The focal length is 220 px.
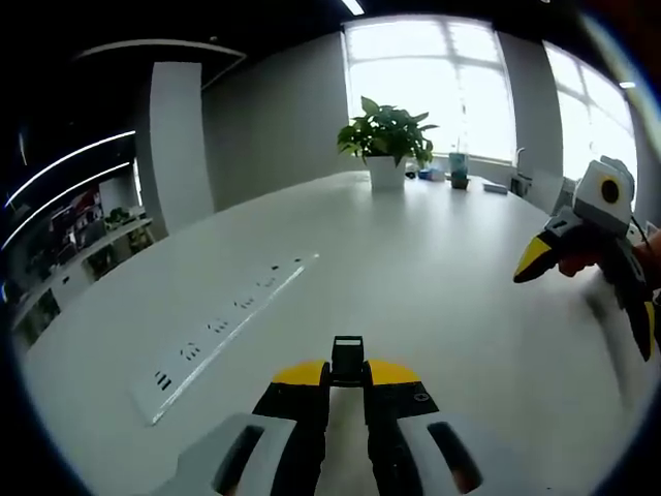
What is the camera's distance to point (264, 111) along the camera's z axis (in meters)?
2.14

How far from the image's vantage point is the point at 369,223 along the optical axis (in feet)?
1.40

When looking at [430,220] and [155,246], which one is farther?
[155,246]

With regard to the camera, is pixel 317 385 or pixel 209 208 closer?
pixel 317 385

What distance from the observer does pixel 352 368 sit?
0.12 metres

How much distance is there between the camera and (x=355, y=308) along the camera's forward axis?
0.678 feet

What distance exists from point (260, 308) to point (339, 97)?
7.925 ft

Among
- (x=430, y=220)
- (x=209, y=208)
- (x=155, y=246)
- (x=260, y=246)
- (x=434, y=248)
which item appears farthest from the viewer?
(x=209, y=208)

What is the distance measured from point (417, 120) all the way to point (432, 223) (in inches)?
20.65

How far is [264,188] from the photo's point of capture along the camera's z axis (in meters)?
2.64

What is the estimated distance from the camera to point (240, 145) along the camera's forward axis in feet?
8.08

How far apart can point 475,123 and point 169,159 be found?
10.265 feet

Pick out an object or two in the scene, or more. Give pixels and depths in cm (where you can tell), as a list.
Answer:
- bright window (429, 88)
- potted plant (387, 140): 63.3 cm
- big white table (444, 279): 23.3 cm
- long power strip (222, 331): 18.5 cm

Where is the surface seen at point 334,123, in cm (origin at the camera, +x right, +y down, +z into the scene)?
(-7.1, -145.0, 201.1)

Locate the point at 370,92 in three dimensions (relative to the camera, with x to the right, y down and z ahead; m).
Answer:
(0.310, -1.761, 1.800)

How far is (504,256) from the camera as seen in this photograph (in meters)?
0.26

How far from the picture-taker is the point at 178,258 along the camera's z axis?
36.8cm

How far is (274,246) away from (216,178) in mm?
3211
